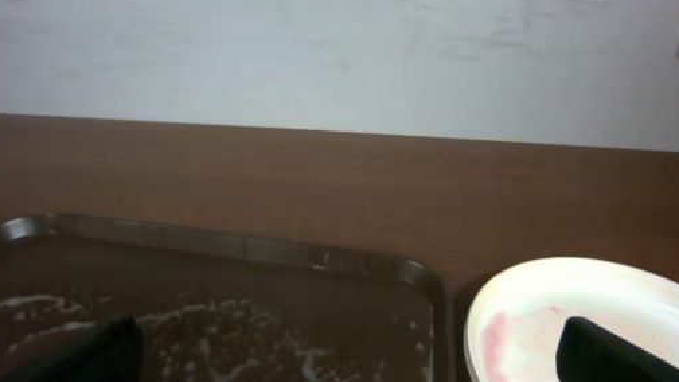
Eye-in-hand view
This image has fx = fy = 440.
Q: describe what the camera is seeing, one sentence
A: A dark tray with whitish, foamy-looking streaks and spots sits on a brown wooden surface beside a white dish with a pinkish stain, with a pale wall behind and dark gripper tips at the bottom edge.
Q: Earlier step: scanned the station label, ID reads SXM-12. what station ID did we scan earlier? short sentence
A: The scanned station ID was SXM-12.
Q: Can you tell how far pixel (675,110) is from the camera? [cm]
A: 55.7 centimeters
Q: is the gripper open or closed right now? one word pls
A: Open
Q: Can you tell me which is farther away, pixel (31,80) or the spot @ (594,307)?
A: Pixel (31,80)
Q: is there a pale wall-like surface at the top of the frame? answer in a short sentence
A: Yes, there's a pale surface across the top.
